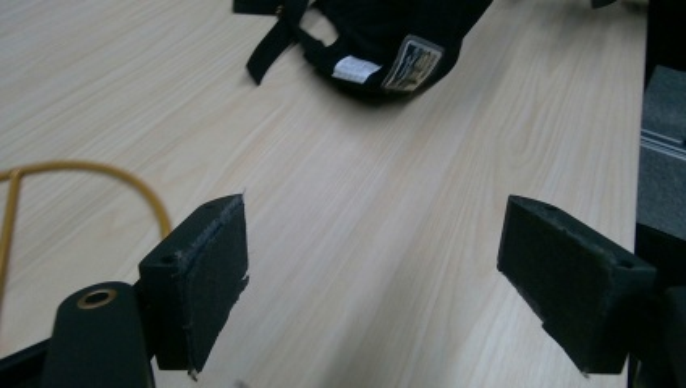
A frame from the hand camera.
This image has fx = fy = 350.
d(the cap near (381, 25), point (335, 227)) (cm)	21.4
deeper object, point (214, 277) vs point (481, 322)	point (481, 322)
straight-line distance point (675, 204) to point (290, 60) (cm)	134.4
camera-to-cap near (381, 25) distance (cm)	31.5
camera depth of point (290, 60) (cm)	28.2
